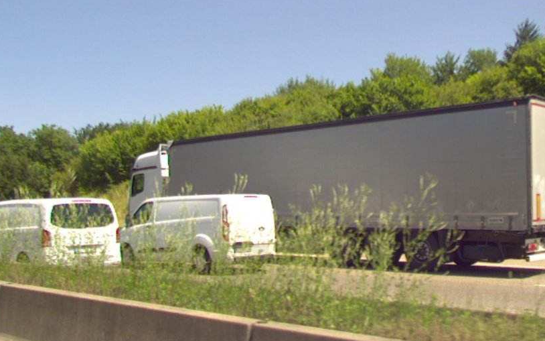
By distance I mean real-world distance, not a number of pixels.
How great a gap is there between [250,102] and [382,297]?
3608 cm

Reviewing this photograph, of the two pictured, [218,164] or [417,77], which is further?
[417,77]

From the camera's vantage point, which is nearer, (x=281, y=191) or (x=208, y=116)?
(x=281, y=191)

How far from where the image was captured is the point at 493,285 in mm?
13705

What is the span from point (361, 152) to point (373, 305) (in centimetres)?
729

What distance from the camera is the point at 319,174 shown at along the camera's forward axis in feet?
62.0

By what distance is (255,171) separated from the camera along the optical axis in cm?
2079

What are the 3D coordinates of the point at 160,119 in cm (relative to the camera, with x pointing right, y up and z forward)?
(-798, 353, 4949)

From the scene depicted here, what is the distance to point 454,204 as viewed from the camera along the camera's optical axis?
51.6 ft

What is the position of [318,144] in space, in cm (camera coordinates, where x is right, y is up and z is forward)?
(135, 71, 1890)

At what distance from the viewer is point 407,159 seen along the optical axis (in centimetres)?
1679

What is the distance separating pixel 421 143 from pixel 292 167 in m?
4.47

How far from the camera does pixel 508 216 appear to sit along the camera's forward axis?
14706 millimetres

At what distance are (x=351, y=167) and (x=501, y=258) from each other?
4867mm

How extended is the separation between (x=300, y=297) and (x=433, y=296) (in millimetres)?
2504

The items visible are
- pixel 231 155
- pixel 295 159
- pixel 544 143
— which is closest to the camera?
pixel 544 143

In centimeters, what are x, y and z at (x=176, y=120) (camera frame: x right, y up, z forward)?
(-677, 348, 4898)

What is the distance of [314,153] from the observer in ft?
62.4

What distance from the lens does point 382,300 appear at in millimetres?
11782

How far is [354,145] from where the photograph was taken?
18.0m

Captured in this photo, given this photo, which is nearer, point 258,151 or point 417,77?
point 258,151

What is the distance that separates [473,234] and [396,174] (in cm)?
249

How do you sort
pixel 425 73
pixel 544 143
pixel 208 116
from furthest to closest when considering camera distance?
pixel 208 116 → pixel 425 73 → pixel 544 143
